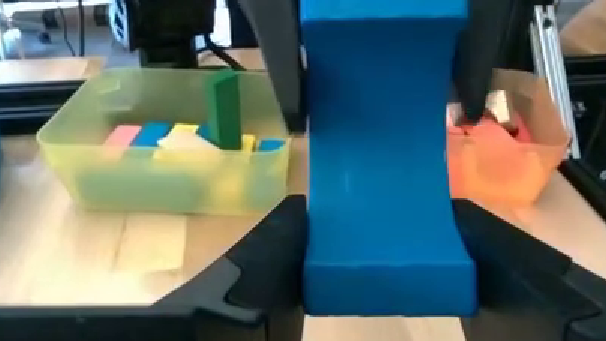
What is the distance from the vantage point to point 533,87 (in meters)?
0.437

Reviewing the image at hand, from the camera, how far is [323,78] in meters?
0.096

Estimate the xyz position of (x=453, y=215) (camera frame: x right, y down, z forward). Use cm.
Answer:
(3.0, 0.9, 9.5)

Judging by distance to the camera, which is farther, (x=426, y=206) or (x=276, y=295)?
(x=426, y=206)

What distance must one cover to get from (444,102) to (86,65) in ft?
1.944

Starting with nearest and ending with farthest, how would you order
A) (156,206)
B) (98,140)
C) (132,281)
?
1. (132,281)
2. (156,206)
3. (98,140)

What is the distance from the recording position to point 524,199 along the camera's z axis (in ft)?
1.279

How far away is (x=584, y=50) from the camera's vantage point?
3.512 feet

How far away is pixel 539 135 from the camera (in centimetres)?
40.8

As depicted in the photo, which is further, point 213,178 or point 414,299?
point 213,178

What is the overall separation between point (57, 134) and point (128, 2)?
0.128 m

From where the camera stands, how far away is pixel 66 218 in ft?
1.265

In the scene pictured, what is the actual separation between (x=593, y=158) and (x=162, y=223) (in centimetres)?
50.3

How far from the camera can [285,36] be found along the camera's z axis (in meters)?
0.096

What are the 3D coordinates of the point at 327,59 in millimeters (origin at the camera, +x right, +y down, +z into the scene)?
(5, -22, 94)

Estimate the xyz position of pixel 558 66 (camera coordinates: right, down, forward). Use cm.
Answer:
(24.5, -9.9, 44.9)

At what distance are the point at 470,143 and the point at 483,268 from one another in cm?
29.9

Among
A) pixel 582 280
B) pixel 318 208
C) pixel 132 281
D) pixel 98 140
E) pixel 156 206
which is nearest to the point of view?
pixel 582 280

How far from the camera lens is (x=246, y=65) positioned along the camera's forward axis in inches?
23.88

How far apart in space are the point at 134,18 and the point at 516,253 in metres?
0.414

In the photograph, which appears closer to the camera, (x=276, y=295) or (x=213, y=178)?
(x=276, y=295)

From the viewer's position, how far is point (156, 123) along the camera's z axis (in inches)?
18.40
